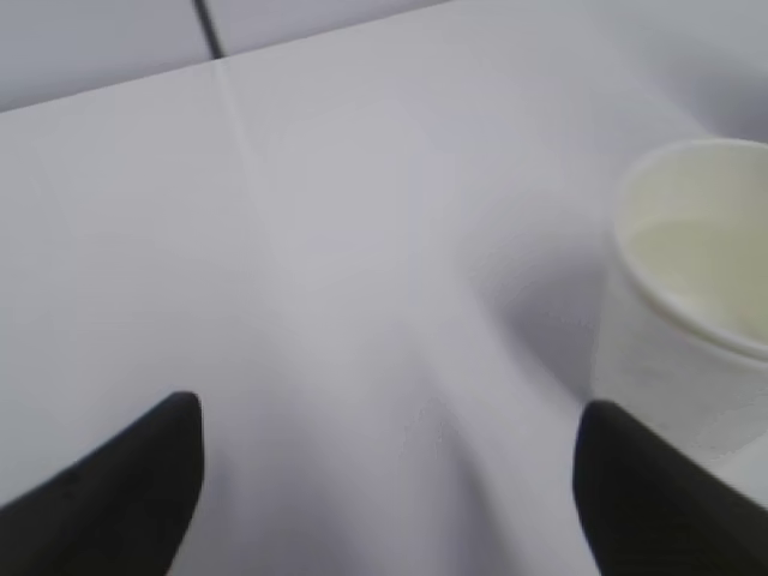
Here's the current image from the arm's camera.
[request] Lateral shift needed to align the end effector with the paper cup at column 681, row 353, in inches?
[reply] 2.7 in right, more or less.
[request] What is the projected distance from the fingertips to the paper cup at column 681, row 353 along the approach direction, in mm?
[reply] Approximately 27 mm.
